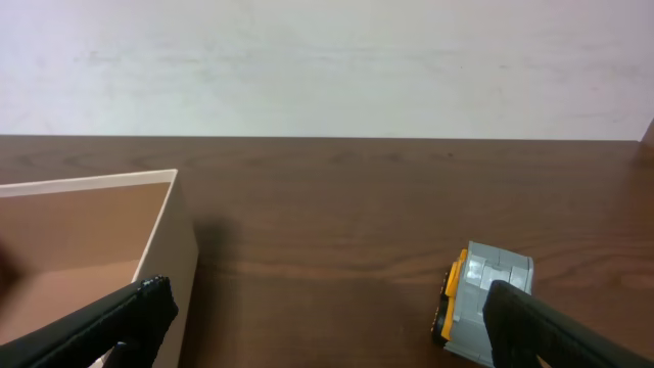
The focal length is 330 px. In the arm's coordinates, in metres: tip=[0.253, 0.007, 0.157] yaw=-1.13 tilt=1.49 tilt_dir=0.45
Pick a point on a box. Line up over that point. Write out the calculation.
Box: pixel (96, 231)
Where the gripper would land: below the picture
Offset right in the picture ≈ -0.222 m
Offset up in the picture ≈ 0.180 m
Picture right, in the arm's axes = (cos(yaw), sin(yaw)) = (cos(-1.13), sin(-1.13)) = (0.427, -0.904)
Picture up, in the arm's axes = (-sin(yaw), cos(yaw)) = (0.904, 0.427)
Move = offset right × picture right + offset up × picture up = -0.222 × (0.427, -0.904) + 0.180 × (0.904, 0.427) = (0.068, 0.278) m
Target = tip + move = (0.253, 0.007) + (0.068, 0.278) = (0.321, 0.285) m
Length of the move = √(0.068² + 0.278²) = 0.286 m
Lined up before the move (within 0.02 m)? 0.286 ≥ 0.02, so no
